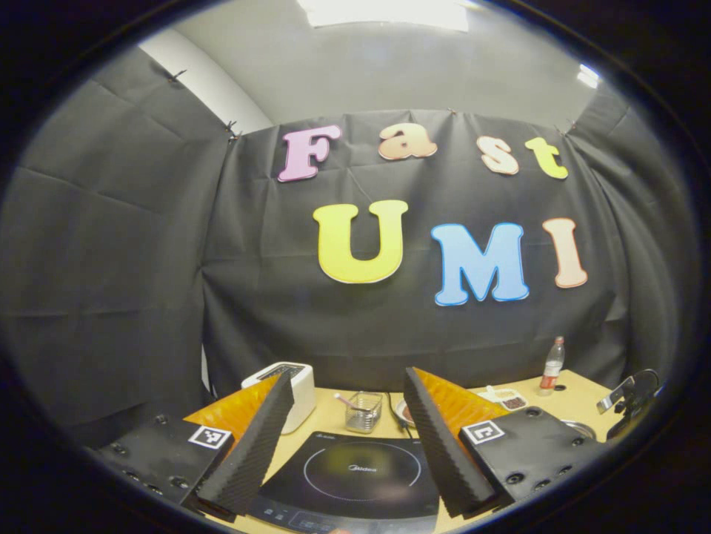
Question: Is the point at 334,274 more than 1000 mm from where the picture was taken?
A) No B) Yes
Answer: A

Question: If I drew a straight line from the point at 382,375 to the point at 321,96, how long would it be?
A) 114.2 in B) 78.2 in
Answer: A

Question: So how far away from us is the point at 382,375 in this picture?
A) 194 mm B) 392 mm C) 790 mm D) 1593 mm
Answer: C

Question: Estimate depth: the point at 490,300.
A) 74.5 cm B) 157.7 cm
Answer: A

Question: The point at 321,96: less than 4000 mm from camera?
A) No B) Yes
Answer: B

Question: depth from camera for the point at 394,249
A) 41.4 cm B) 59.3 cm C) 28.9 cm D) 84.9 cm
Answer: D

